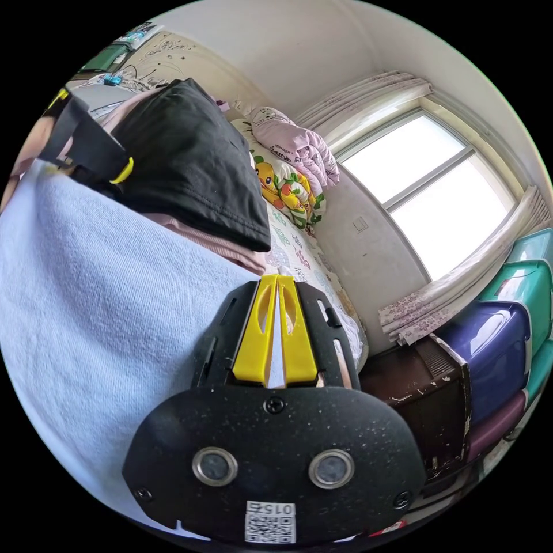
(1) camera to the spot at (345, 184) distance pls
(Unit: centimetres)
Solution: roughly 116.3 cm
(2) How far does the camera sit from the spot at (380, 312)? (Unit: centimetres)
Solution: roughly 94.2 cm
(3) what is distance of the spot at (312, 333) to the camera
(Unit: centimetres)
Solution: roughly 7.4 cm
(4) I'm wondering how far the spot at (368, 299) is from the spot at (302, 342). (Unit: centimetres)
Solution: roughly 119.6 cm
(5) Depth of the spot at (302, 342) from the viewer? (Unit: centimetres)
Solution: roughly 7.0 cm
